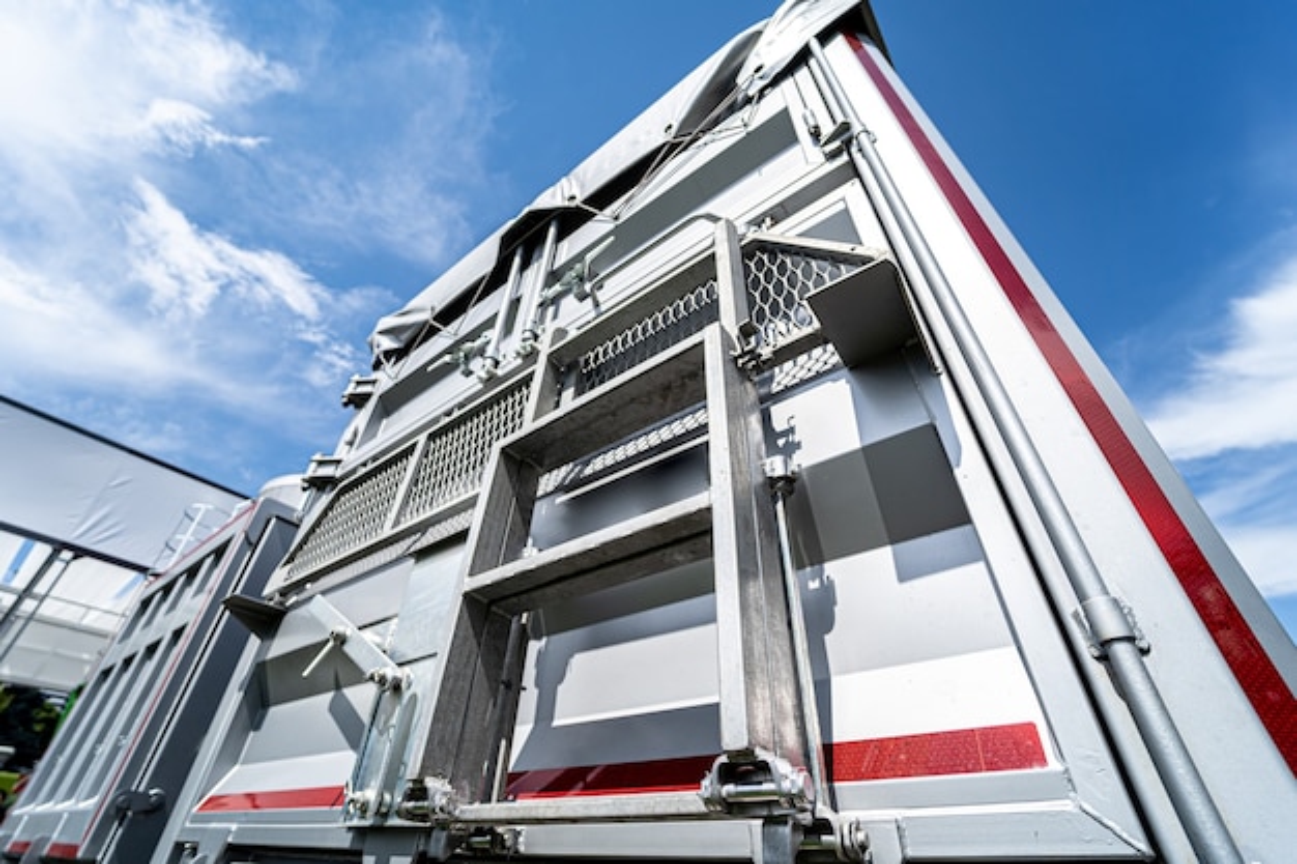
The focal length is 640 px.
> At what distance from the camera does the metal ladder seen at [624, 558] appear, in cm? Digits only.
114.6
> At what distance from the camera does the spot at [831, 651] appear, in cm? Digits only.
111.4
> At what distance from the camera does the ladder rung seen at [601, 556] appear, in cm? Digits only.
112.8
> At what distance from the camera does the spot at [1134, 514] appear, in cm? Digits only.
91.2
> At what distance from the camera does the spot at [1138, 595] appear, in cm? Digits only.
85.2
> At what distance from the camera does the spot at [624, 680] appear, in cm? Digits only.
133.0
